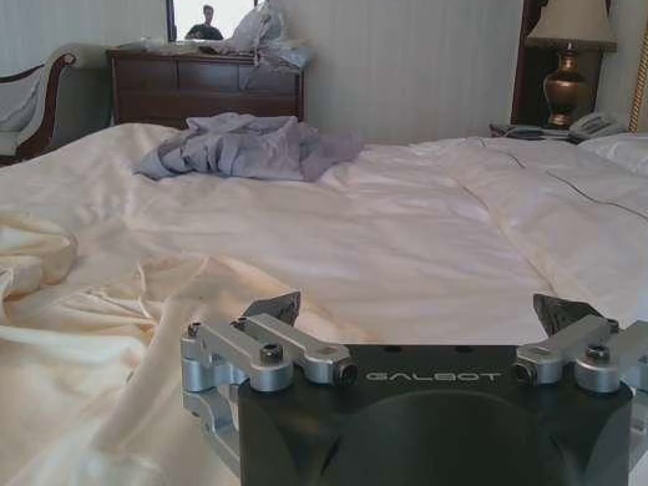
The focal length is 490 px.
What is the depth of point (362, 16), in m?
3.476
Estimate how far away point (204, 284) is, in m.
0.568
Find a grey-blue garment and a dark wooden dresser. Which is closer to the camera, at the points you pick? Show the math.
Grey-blue garment: at (278, 148), depth: about 120.0 cm
Dark wooden dresser: at (158, 87), depth: about 296.8 cm
Depths: 120.0 < 296.8
Closer to the camera: grey-blue garment
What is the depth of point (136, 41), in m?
3.153
